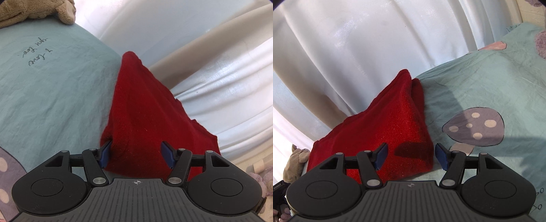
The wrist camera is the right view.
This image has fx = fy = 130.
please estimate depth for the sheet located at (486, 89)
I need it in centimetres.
The depth is 22.6 centimetres.
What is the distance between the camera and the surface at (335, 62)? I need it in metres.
It's 0.341 metres away.
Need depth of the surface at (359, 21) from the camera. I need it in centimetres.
Around 27.8 centimetres.
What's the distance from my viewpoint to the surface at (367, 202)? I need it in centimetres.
Around 4.3 centimetres.
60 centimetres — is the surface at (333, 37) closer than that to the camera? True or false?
True
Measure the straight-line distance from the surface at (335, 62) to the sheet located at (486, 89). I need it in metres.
About 0.438 metres, straight-line.
